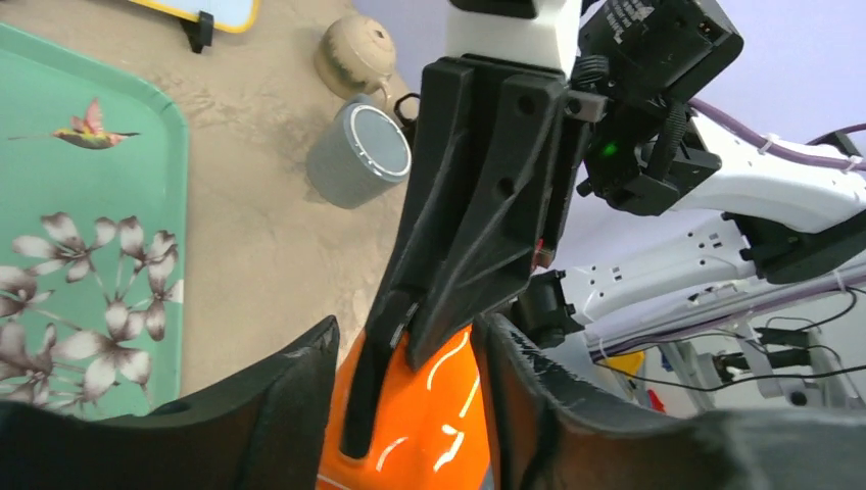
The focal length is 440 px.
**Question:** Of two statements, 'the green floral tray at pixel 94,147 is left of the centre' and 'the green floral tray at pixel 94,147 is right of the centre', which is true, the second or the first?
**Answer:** The first.

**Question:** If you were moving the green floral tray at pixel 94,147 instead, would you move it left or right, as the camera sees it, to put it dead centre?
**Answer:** Right.

